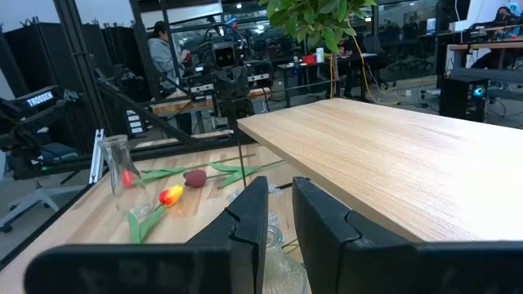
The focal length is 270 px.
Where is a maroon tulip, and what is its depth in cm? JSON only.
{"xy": [194, 176], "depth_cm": 53.7}
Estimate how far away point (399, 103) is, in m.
3.82
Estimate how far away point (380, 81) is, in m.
4.39
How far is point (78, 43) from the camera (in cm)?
64.4
